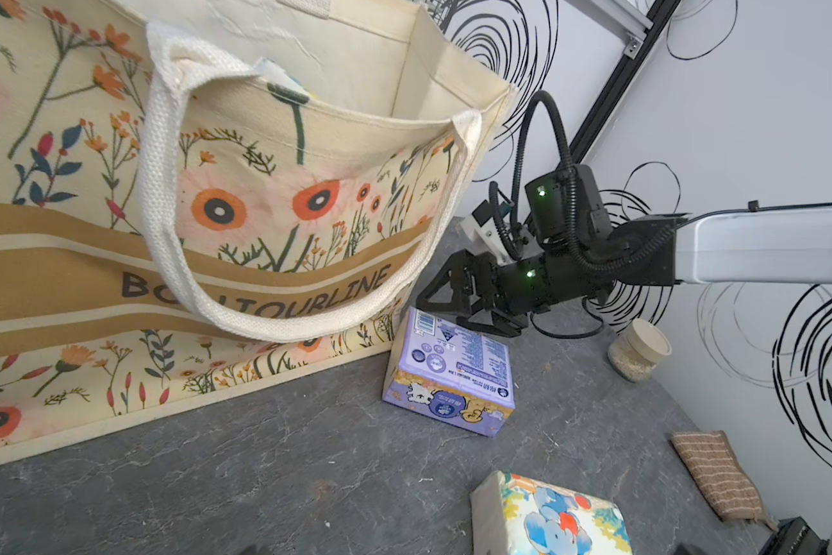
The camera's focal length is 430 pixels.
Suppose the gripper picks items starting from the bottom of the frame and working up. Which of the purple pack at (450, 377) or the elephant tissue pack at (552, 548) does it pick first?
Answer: The elephant tissue pack.
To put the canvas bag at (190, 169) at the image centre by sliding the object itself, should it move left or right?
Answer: Right.
